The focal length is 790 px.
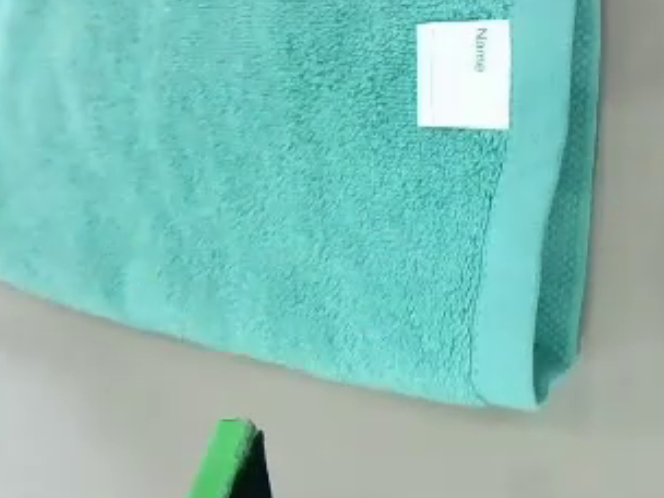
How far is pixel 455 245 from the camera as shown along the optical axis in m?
0.23

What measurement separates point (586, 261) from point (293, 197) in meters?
0.10

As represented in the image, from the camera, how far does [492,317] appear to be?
21.8 cm

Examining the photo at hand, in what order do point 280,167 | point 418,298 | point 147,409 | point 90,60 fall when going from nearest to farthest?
point 418,298
point 280,167
point 90,60
point 147,409

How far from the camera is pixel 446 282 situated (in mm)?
232

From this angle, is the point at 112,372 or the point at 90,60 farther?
the point at 112,372

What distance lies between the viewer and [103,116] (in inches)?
12.18

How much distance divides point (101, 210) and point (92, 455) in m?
0.13

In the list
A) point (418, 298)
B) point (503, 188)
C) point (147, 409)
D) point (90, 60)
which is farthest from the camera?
point (147, 409)

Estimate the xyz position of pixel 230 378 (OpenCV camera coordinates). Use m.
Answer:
(-0.041, 0.052, 0.313)

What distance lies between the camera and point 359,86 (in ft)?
0.81

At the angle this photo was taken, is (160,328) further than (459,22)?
Yes

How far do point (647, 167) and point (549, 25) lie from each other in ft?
0.17

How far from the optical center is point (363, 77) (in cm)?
24.4

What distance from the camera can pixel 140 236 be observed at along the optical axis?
1.018 ft

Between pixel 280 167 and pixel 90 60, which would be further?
pixel 90 60

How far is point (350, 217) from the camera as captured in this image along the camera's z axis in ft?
0.85

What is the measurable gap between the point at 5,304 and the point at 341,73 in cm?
23.0

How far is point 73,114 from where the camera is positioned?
0.32 m

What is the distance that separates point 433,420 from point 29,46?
23.0cm

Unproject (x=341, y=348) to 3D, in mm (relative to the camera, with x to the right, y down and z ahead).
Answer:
(3, 33, 263)

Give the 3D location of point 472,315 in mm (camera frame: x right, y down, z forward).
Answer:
(40, 19, 224)
